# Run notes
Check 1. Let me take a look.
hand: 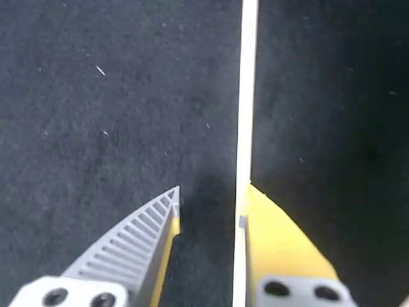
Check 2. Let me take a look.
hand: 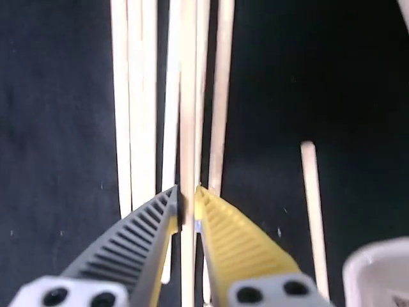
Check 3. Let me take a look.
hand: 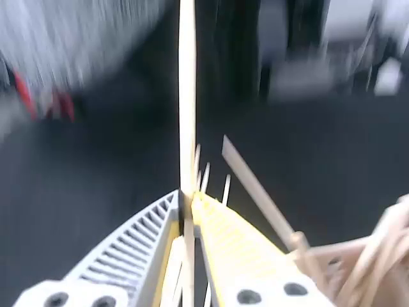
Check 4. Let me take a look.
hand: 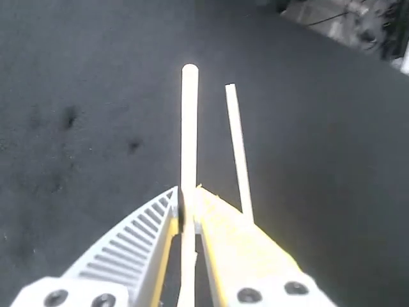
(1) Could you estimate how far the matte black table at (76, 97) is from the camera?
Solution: 276 mm or so.
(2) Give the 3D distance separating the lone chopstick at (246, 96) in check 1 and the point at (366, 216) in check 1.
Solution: roughly 76 mm
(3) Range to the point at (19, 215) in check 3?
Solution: Around 438 mm.
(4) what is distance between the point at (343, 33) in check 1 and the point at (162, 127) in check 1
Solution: That's roughly 87 mm.
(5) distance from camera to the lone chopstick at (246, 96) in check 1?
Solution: Somewhere near 128 mm.
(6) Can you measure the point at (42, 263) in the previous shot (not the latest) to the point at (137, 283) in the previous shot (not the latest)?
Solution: Straight line: 372 mm.
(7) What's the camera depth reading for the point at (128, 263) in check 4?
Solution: About 85 mm from the camera.
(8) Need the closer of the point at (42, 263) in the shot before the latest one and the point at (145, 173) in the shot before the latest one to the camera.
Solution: I'd say the point at (42, 263) in the shot before the latest one.
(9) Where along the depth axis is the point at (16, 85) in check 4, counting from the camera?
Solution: The camera is 270 mm from the point at (16, 85) in check 4.
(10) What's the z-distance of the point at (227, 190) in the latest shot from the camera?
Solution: 283 mm from the camera.
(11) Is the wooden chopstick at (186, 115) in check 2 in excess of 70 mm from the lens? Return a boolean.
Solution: true
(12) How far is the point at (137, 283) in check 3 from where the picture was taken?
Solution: Maybe 78 mm.
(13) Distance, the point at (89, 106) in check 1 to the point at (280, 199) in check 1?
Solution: I'd say 95 mm.
